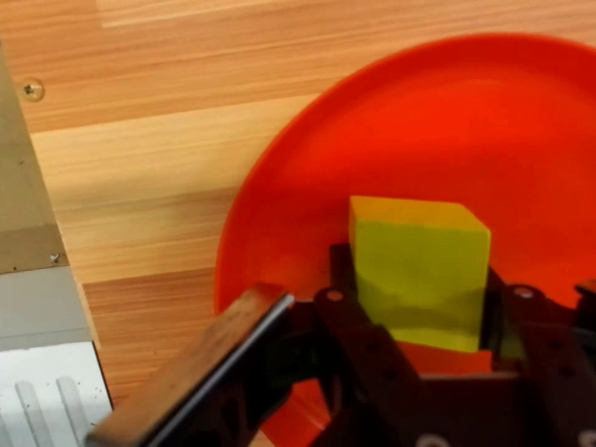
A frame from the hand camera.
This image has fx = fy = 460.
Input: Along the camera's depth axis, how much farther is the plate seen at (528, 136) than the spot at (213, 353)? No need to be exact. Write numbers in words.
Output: Seven centimetres
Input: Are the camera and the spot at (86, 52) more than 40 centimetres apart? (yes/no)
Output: No
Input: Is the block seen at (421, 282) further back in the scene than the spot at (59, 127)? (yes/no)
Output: No
